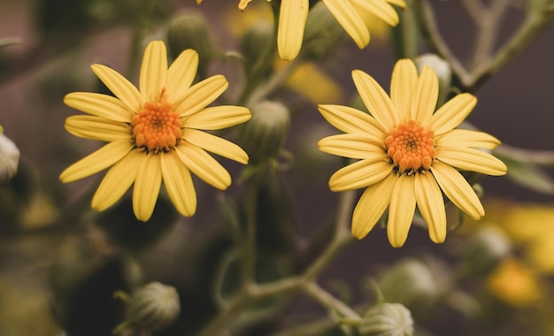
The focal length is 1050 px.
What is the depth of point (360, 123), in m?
0.227
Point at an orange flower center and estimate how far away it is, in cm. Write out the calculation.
Pixel: (157, 126)
Edges: (153, 150), (163, 88)
Size in pixels = sqrt((163 - 153)^2 + (150 - 88)^2) = 63 px
Real size ≈ 1.3 cm
Depth = focal length * real size / size in pixels = 1050 * 1.3 / 63 = 21.7 cm
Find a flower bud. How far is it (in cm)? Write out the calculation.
Pixel: (265, 131)
Edges: (252, 163), (276, 102)
Size in pixels = sqrt((276 - 252)^2 + (163 - 102)^2) = 66 px
Real size ≈ 1.5 cm
Depth = focal length * real size / size in pixels = 1050 * 1.5 / 66 = 23.9 cm
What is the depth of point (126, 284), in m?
0.273
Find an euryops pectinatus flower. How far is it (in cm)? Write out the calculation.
Pixel: (407, 153)
Edges: (356, 70), (444, 238)
Size in pixels = sqrt((444 - 356)^2 + (238 - 70)^2) = 190 px
Real size ≈ 4.1 cm
Depth = focal length * real size / size in pixels = 1050 * 4.1 / 190 = 22.7 cm
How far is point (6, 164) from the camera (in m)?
0.224
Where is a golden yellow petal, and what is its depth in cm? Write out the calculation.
Pixel: (96, 161)
Edges: (60, 179), (131, 142)
Size in pixels = sqrt((131 - 60)^2 + (179 - 142)^2) = 80 px
Real size ≈ 1.7 cm
Depth = focal length * real size / size in pixels = 1050 * 1.7 / 80 = 22.3 cm
